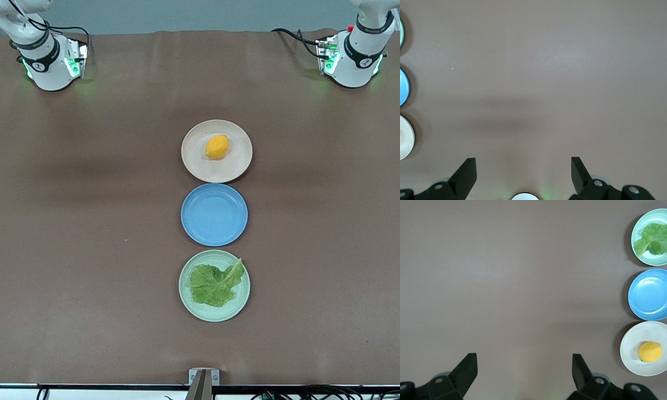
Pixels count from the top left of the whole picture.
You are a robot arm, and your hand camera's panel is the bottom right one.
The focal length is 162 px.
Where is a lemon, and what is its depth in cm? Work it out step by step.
Position in the image: (650, 351)
Edge pixels: (650, 341), (650, 362)
Span in pixels = 362 - 341 = 21 px
Actual span ≈ 7.7 cm
Depth = focal length · actual span / span in pixels = 162 · 7.7 / 21 = 59.4 cm
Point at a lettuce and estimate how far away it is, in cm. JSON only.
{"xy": [650, 238], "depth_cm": 58.3}
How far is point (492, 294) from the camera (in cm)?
63.4
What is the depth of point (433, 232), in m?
0.610
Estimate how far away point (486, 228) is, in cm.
60.7
